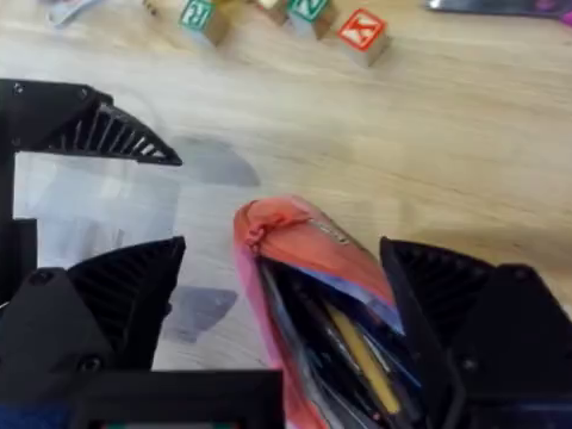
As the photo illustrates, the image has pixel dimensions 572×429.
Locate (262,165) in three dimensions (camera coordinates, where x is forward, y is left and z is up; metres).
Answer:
(0.391, 0.021, 0.045)

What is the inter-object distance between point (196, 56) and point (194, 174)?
12.0 centimetres

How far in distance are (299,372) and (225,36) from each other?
315 millimetres

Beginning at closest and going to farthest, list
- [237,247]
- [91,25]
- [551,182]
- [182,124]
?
[237,247], [551,182], [182,124], [91,25]

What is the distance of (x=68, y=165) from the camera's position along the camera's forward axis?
1.473 ft

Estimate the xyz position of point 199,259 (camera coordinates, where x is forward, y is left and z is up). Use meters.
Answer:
(0.394, 0.078, -0.041)

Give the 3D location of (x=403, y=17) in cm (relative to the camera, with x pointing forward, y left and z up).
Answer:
(37.5, -10.1, 17.1)

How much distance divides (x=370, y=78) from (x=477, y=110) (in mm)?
91

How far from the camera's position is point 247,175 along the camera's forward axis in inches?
15.47

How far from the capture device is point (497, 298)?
13.1 cm

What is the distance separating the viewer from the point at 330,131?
37.8 centimetres

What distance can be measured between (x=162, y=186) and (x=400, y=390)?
271mm

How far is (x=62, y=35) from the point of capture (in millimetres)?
476

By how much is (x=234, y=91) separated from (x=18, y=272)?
23.7 centimetres

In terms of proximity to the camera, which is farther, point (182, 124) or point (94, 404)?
point (182, 124)

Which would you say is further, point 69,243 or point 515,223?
point 69,243

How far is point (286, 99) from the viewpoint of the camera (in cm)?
39.3

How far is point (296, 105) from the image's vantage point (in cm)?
39.0

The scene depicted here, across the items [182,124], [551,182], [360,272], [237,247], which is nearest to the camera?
[360,272]

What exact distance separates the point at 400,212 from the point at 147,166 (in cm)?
24.3

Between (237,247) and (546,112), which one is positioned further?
(546,112)

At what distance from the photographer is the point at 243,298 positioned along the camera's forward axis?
377 mm

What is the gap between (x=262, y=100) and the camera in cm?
40.0
